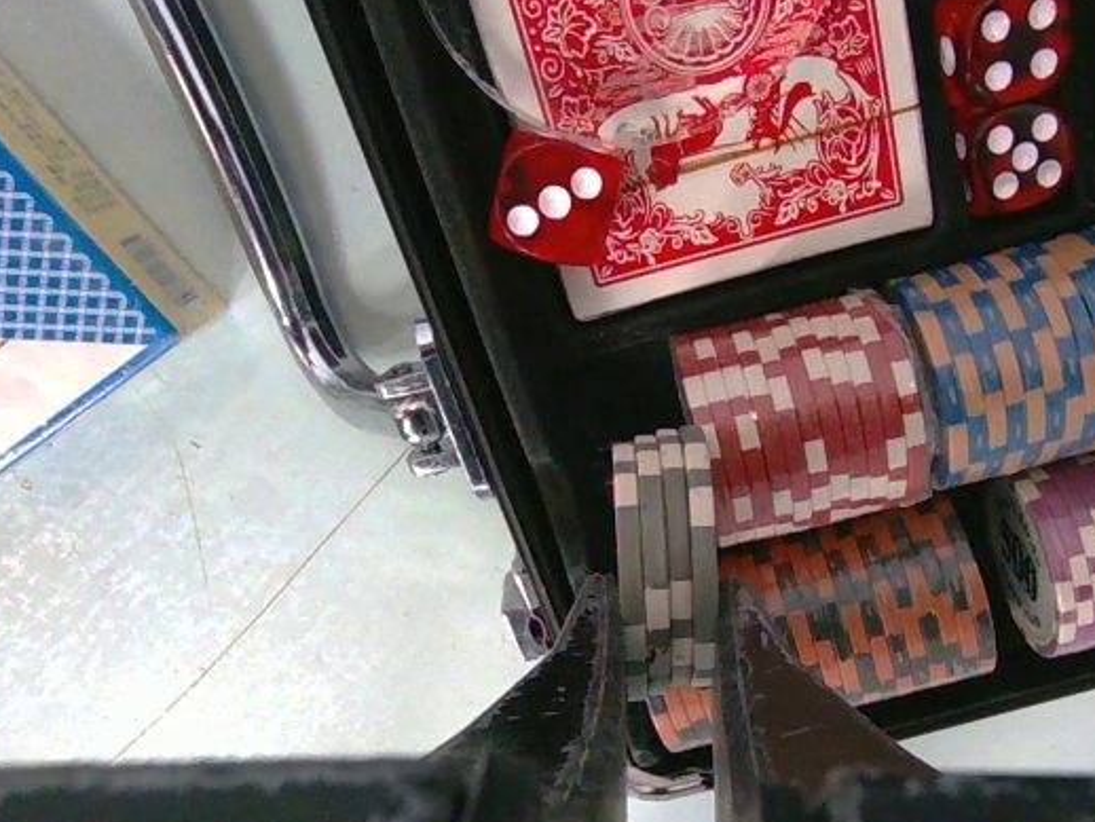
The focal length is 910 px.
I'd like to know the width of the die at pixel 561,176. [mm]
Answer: 17 mm
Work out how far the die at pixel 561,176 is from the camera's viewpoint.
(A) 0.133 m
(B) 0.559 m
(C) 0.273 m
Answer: (A)
